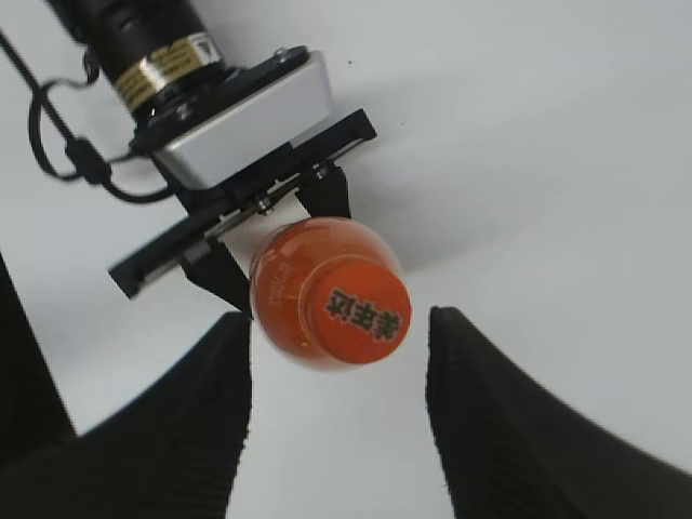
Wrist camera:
The camera depth at point (42,415) is 40.3 cm.
The camera is separated from point (500,440) by 7.4 cm.
Measured point to point, point (520,24) and point (72,300) are 37.9 cm apart.
As far as I can tell, point (534,144) is 40.8 cm from the camera.
Of point (146,474) and point (72,300), the one sitting further away is point (72,300).
Looking at point (197,425) and point (520,24), the one further back is point (520,24).
